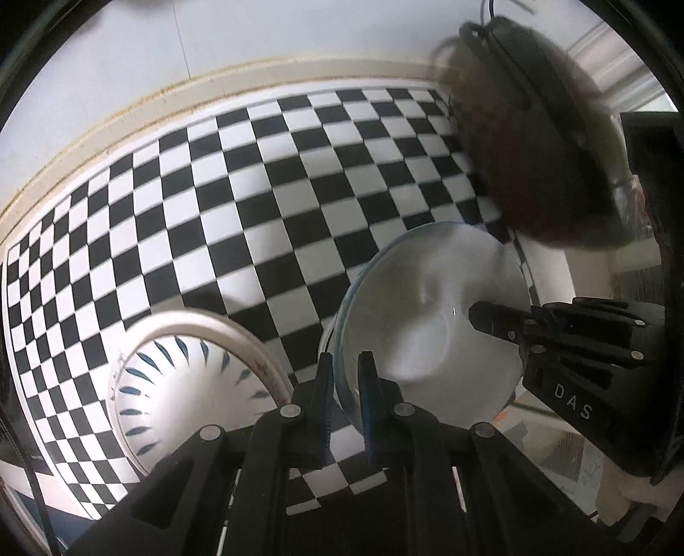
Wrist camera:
How far from the checkered cloth @ (265, 201) is the dark blurred backpack-like bag @ (535, 141) in centimeters?
Answer:
around 31.6 centimetres
Which of the dark blurred backpack-like bag @ (535, 141) or the white bowl @ (432, 325) is the shorter distance from the camera?
Answer:
the white bowl
depth of the blue-petal bowl @ (180, 394)
Measure in centimeters.
Answer:
around 22.5 centimetres
Find the distance between the surface at (535, 162) and the camera. Measure in centimeters.
Answer:
around 21.6 centimetres
Check which of the surface at (429, 125) and the surface at (521, 152) is farther from the camera.
Answer:
the surface at (429, 125)
Camera-to-checkered cloth @ (265, 201) range in centimeters?
Answer:
around 27.9 centimetres
Estimate, in the real 3D scene, the distance from the blue-petal bowl @ (180, 394) to the white bowl @ (432, 325). Measure in centimeters.
Answer:
around 25.7 centimetres
For the surface at (206, 347) and the surface at (295, 162), which is farther from the camera?
Answer:
the surface at (295, 162)
